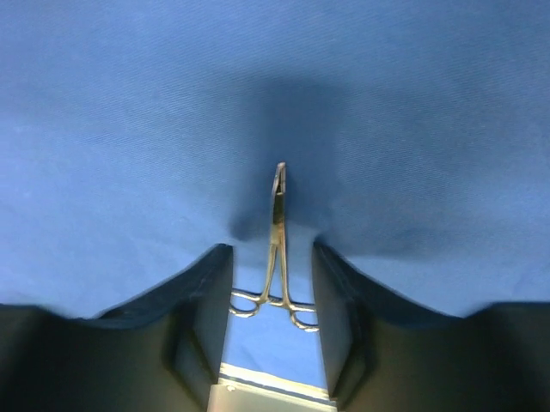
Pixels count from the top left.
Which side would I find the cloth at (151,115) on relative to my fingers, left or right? With the gripper as reference, the cloth at (151,115) sits to the left.
